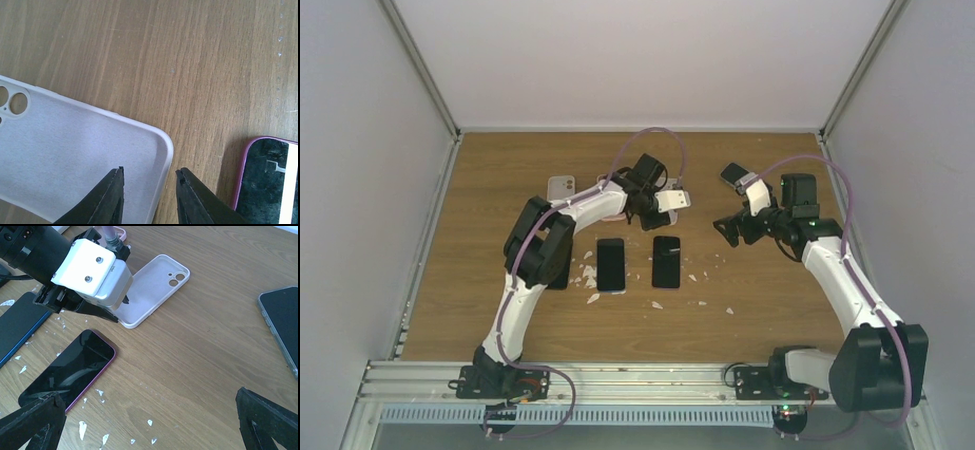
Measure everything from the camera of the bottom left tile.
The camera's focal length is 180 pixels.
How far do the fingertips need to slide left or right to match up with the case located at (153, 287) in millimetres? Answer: 7 mm right
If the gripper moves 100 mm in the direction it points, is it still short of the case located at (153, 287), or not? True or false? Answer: true
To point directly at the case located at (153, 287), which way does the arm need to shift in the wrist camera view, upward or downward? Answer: up
